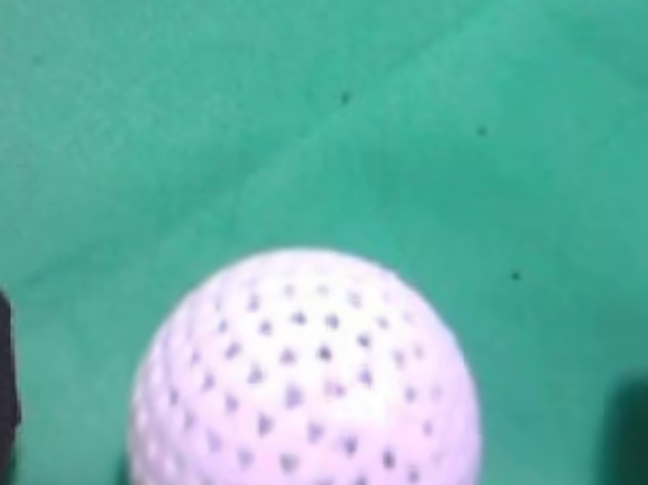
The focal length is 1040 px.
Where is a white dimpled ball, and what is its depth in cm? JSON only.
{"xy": [306, 430], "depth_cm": 10.3}
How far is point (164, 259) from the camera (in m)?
0.145
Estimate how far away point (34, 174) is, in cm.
14.6
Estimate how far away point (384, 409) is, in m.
0.105
